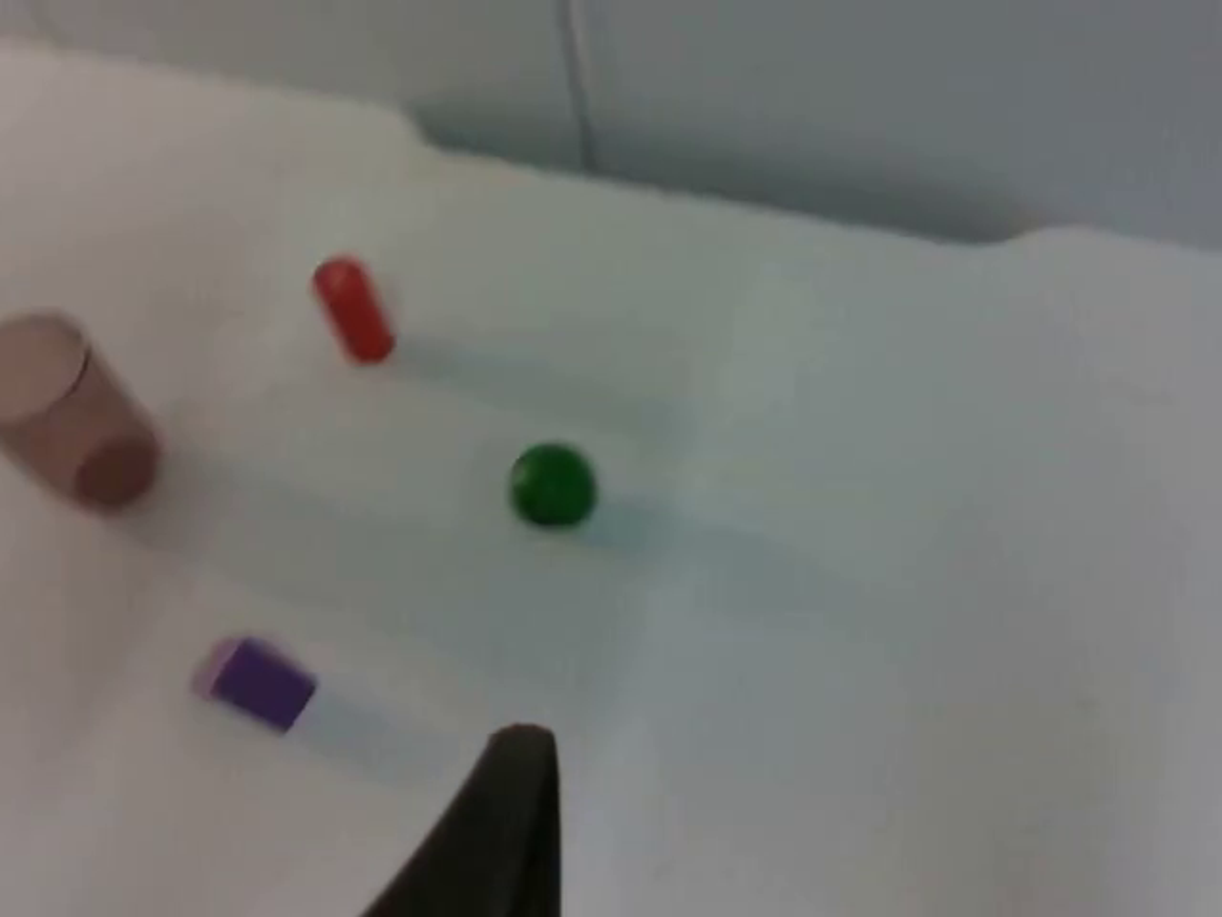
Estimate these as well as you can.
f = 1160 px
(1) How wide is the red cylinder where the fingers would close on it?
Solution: Maybe 0.027 meters.
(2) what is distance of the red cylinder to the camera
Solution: Its depth is about 0.610 meters.
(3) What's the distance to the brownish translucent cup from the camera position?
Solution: Close to 0.562 meters.
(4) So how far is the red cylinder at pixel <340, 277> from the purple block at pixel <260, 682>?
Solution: Approximately 0.213 meters.
